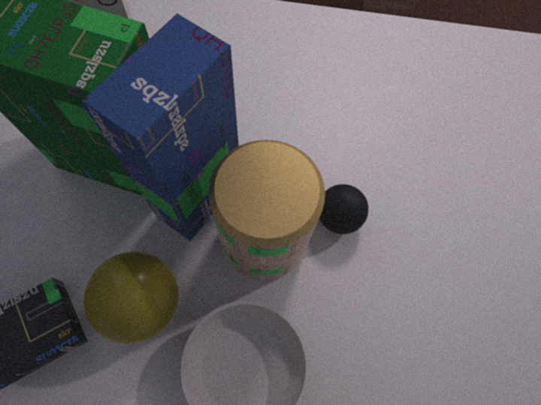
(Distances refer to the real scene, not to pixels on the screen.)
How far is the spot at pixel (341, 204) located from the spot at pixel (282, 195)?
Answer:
8.8 cm
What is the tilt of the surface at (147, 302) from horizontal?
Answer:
36 deg
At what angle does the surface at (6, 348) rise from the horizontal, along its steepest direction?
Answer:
0 deg
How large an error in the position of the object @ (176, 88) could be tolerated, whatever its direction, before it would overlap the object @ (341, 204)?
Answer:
7.3 cm
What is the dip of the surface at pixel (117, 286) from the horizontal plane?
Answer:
6 deg
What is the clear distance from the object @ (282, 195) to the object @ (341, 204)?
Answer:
1.1 cm
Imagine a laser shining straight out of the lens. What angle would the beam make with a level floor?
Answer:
68 deg
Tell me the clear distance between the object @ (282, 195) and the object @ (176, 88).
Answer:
1.3 cm
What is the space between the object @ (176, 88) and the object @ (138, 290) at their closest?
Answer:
2.9 cm
